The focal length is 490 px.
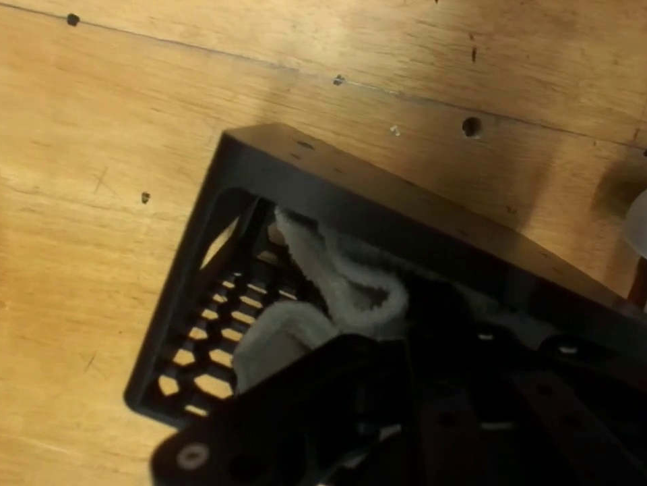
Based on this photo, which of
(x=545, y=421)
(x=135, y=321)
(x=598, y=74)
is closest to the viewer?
(x=545, y=421)

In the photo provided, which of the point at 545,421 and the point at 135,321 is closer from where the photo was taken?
the point at 545,421

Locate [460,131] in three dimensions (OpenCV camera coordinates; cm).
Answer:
(6.8, -5.5, 24.3)

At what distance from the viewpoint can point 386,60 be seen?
0.775ft

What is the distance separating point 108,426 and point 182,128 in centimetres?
17.7

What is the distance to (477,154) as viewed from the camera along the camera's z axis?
0.806ft

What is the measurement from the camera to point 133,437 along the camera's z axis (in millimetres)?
291

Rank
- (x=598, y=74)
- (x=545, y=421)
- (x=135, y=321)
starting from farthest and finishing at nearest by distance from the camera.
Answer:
(x=135, y=321), (x=598, y=74), (x=545, y=421)

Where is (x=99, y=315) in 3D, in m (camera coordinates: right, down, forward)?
(-0.122, 0.040, 0.273)

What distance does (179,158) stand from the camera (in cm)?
25.1

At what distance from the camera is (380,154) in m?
0.247

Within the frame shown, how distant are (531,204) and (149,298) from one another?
207 mm

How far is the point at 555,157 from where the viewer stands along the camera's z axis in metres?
0.245

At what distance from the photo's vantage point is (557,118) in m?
0.240

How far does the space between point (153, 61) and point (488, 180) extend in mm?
174

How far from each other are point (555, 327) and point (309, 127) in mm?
155

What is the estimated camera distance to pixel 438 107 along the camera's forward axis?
0.790 feet

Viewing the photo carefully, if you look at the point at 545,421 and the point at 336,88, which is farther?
the point at 336,88

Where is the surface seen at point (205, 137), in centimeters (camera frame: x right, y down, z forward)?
(-5.8, -5.3, 24.8)

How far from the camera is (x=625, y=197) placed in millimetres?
249

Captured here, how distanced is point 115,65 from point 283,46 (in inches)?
3.20

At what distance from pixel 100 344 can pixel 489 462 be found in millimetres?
252

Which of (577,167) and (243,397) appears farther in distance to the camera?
(577,167)
